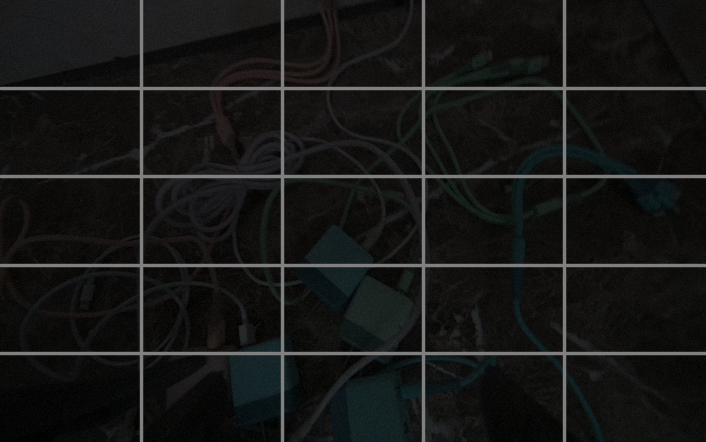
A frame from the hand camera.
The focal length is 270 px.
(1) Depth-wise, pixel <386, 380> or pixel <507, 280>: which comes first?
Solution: pixel <386, 380>
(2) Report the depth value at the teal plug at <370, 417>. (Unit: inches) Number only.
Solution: 6.4
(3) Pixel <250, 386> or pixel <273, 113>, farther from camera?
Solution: pixel <273, 113>
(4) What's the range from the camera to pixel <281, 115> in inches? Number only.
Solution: 10.3
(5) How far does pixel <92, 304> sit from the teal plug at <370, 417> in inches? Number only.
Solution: 9.6
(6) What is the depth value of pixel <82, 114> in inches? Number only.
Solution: 10.9
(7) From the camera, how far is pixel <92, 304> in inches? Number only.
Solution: 9.0
